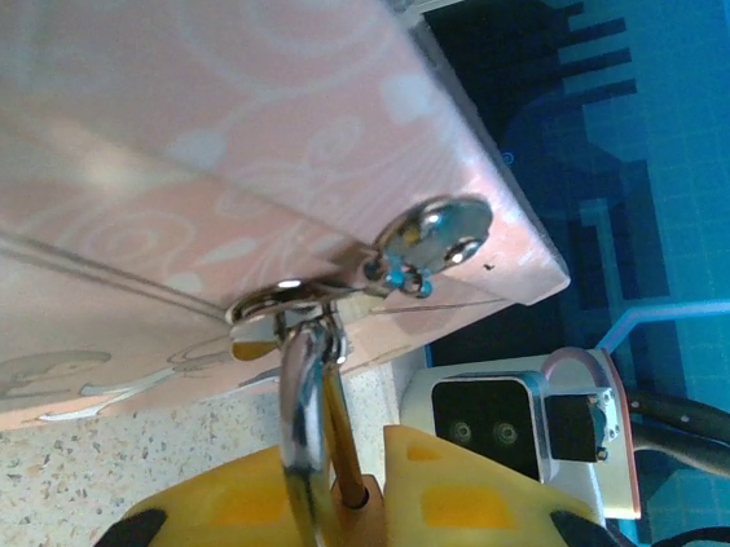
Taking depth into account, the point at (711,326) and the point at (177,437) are 62.8cm apart.
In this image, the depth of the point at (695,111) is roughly 62.7cm.
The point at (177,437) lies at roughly 20.6cm from the camera.
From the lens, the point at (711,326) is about 60.2cm away.
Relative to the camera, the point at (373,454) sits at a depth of 41.3cm.
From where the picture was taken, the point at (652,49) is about 64.9cm away.
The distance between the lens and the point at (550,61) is 69.1cm.
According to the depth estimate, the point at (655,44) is 64.8cm from the camera.
